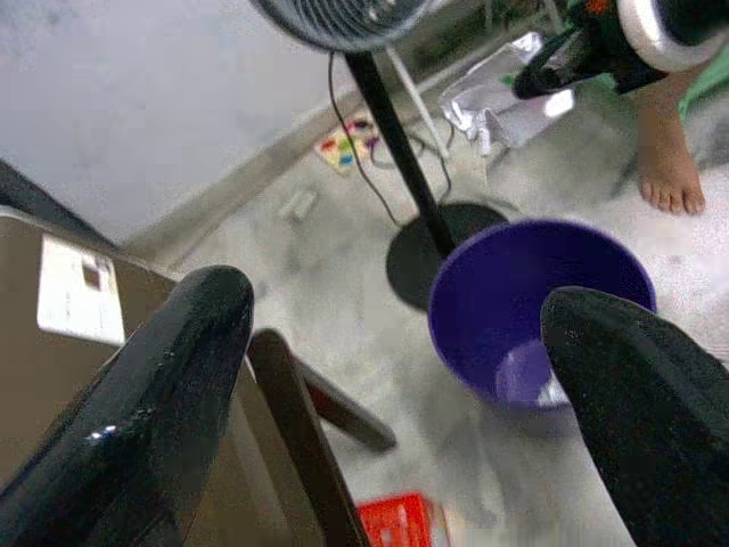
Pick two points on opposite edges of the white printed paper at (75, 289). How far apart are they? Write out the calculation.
True span ≈ 4.8 cm
Edges: (39, 286), (117, 293)
Span in pixels = sqrt((117 - 39)^2 + (293 - 286)^2) = 78 px
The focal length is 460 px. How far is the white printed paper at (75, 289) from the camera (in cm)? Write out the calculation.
Depth = focal length * true span / span in pixels = 460 * 4.8 / 78 = 28.3 cm
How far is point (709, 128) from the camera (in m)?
0.951
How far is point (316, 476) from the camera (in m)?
0.417
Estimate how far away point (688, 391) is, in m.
0.062
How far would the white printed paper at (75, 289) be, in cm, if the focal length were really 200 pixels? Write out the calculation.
Depth = focal length * true span / span in pixels = 200 * 4.8 / 78 = 12.3 cm
